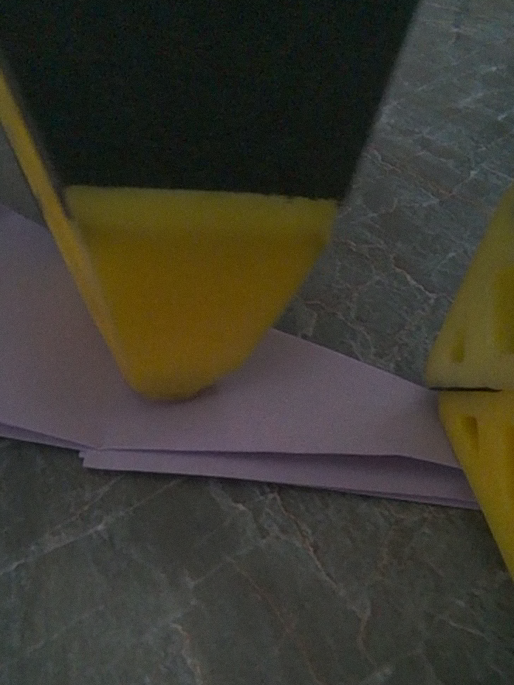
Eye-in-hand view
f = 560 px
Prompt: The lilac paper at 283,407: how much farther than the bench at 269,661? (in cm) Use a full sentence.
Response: Along the viewing axis, the lilac paper at 283,407 lies beyond the bench at 269,661 by 2.7cm.

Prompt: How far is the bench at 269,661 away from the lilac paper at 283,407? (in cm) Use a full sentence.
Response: The direct distance between the bench at 269,661 and the lilac paper at 283,407 works out to 4.0cm.

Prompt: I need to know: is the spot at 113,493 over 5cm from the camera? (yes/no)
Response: yes

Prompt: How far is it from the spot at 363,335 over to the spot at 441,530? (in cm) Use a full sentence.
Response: The segment joining the spot at 363,335 and the spot at 441,530 has a length of 4.0cm.

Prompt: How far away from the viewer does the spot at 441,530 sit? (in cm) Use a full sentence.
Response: The spot at 441,530 is at a depth of 7.9cm.

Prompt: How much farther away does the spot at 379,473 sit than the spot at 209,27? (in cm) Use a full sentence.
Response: From the viewpoint, the spot at 379,473 is farther than the spot at 209,27 by approximately 2.2cm.

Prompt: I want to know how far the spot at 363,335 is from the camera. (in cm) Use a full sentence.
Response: The spot at 363,335 appears at a camera distance of 10.6cm.

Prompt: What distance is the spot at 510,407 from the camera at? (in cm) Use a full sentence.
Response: The spot at 510,407 has a depth from the camera of 6.6cm.

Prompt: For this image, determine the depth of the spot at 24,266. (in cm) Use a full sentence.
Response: The depth at the spot at 24,266 is 11.5cm.

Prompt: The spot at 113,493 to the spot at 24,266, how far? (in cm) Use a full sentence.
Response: In the real scene, the spot at 113,493 and the spot at 24,266 are separated by 5.6cm, point to point.

